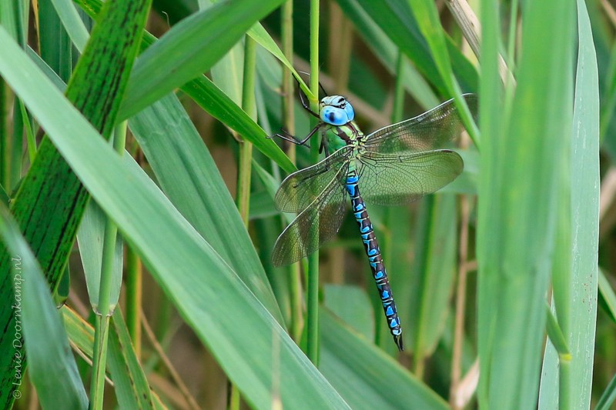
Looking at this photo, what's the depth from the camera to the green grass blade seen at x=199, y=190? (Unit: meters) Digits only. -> 0.237
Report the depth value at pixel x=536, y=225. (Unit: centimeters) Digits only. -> 17.9
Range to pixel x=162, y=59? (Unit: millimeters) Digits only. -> 193
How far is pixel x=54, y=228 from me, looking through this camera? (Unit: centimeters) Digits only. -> 19.9
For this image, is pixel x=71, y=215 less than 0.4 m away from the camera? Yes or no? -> yes
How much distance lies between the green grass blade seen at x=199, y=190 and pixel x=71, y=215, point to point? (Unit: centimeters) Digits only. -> 4.7
